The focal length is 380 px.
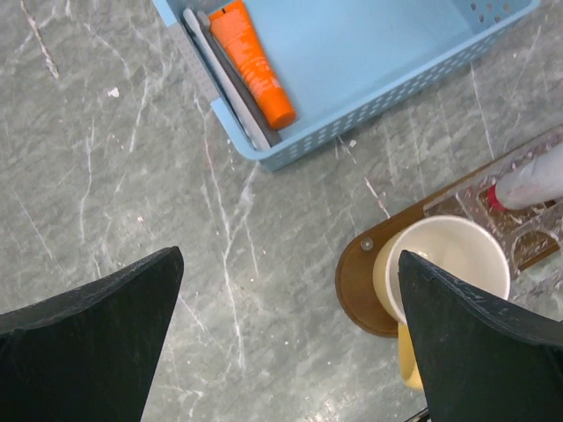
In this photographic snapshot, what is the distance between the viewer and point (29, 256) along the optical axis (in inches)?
15.49

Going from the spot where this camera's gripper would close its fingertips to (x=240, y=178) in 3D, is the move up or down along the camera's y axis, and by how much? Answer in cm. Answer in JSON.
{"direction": "up", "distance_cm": 5.2}

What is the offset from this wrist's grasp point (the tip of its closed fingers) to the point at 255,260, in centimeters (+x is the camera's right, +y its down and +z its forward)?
(-2.8, 3.1, 22.8)

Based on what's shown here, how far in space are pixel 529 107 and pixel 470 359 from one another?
0.397 metres

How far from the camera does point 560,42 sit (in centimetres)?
39.0

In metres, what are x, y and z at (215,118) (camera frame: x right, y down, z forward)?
(-0.069, -0.097, 0.403)

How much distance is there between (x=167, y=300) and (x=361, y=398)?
281 mm

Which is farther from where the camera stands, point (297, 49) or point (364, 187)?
point (297, 49)

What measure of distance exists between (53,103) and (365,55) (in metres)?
0.338

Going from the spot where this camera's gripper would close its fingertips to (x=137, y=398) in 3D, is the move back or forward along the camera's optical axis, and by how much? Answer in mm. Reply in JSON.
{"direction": "back", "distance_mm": 35}

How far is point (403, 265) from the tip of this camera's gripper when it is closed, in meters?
0.044

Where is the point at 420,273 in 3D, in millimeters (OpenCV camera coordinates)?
(45, 20, 120)

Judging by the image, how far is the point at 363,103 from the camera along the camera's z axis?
307 mm

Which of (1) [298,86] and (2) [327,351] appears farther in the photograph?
(1) [298,86]

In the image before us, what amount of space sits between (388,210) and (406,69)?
0.153 m

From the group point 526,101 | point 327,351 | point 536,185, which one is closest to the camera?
point 536,185

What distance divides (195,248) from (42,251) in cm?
15.5

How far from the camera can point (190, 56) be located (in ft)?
1.065

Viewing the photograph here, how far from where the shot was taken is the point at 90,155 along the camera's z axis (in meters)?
0.406

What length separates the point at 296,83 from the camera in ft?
1.316

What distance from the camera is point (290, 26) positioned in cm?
41.2

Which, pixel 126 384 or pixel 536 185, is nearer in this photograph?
pixel 126 384

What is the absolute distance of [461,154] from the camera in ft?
1.244

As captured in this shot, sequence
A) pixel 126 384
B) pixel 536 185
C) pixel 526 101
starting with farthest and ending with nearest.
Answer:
pixel 526 101
pixel 536 185
pixel 126 384

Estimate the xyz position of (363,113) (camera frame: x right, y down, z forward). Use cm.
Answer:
(7.8, -9.1, 35.4)

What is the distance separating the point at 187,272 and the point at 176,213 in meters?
0.061

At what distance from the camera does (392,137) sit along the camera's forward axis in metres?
0.387
